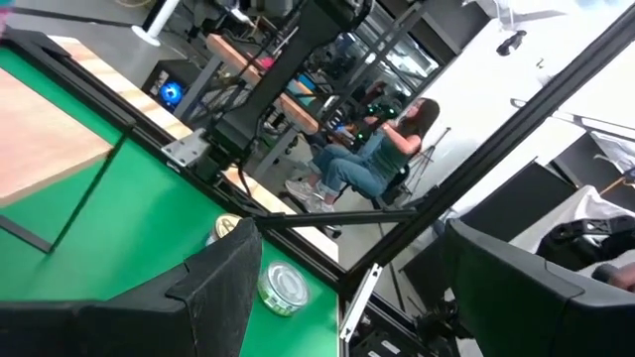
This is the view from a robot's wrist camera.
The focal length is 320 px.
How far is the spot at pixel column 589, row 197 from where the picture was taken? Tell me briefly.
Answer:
Maybe 236 cm.
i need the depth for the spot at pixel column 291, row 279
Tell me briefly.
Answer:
53 cm from the camera.
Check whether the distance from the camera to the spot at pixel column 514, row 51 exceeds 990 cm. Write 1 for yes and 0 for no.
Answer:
0
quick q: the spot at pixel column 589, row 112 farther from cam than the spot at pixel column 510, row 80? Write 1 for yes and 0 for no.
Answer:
0
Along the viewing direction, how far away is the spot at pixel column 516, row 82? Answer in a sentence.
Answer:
That's 409 cm.
